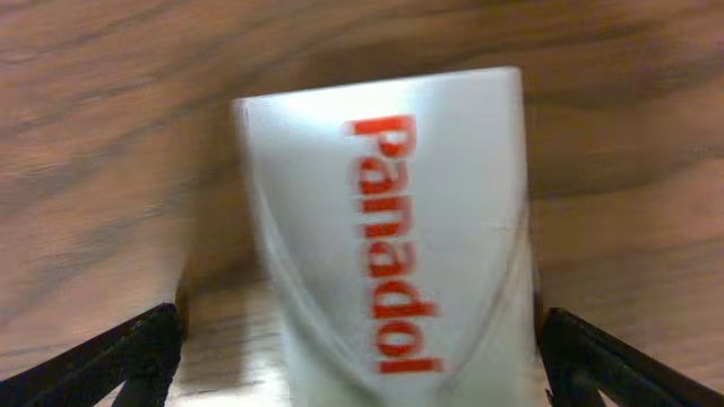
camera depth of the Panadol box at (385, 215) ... 3in
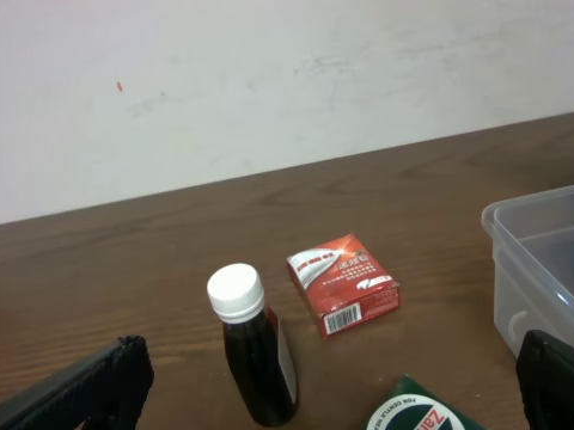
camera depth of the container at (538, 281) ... 8in
